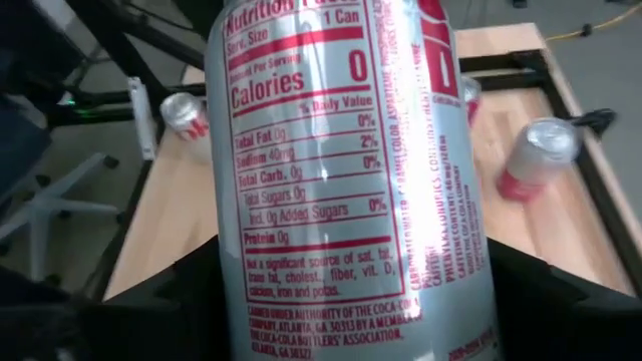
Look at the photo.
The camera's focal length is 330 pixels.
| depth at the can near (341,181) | 6.4 centimeters |
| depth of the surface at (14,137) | 113.9 centimeters |
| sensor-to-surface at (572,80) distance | 167.2 centimeters |
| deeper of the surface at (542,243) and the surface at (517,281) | The surface at (542,243) |
